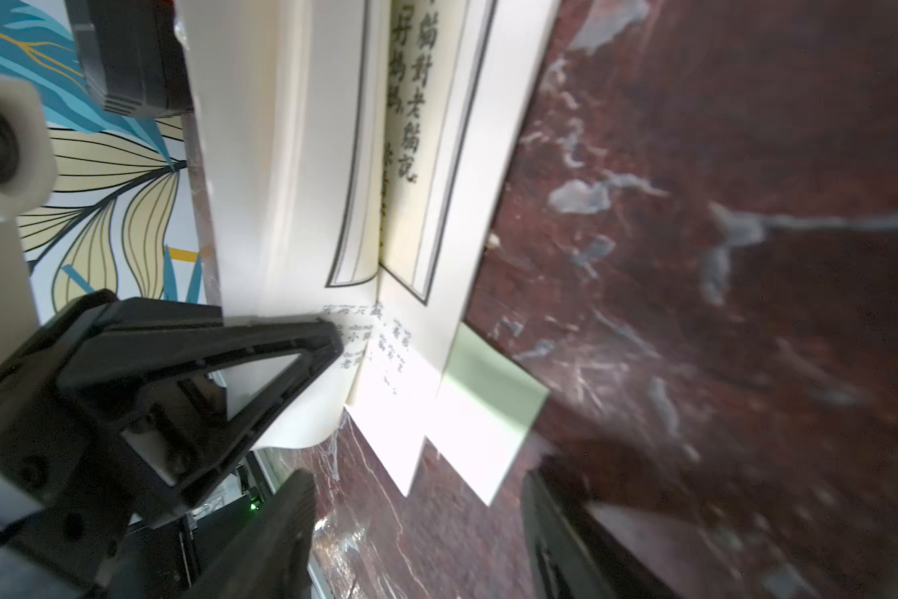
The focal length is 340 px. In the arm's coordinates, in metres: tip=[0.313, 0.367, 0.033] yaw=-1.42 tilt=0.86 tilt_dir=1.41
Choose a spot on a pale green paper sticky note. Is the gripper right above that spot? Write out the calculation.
Pale green paper sticky note: pixel (490, 400)
Where the gripper would land: (475, 446)
Offset right in the picture ≈ 0.006 m
Offset up in the picture ≈ 0.017 m
Picture right, in the arm's axes = (cos(yaw), sin(yaw)) = (cos(-1.42), sin(-1.42)) = (0.150, -0.989)
Picture up, in the arm's axes = (-sin(yaw), cos(yaw)) = (0.989, 0.150)
Move = offset right * picture right + offset up * picture up = 0.006 * (0.150, -0.989) + 0.017 * (0.989, 0.150) = (0.018, -0.003) m
Goal = tip + move = (0.313, 0.367) + (0.018, -0.003) = (0.331, 0.364) m
Distance to move = sqrt(0.018^2 + (-0.003)^2) = 0.018 m
Lined up (within 0.02 m)? 0.018 < 0.02, so yes
